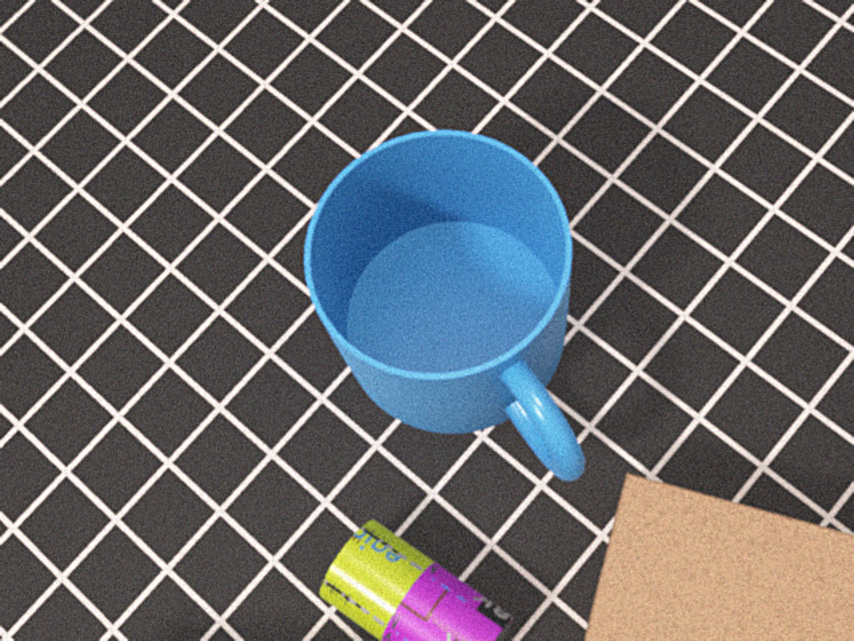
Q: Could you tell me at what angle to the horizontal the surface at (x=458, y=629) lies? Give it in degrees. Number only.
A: 6
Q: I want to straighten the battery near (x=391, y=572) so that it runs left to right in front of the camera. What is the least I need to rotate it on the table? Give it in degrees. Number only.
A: 35
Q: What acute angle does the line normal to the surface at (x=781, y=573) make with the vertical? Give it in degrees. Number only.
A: 0
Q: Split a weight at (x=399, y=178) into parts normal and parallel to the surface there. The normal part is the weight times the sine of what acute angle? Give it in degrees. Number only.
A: 0
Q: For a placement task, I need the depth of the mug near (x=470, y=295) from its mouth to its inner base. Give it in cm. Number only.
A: 7.2
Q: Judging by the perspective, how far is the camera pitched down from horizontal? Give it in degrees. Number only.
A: 70
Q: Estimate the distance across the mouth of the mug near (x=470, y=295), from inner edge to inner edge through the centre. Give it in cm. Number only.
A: 8.5
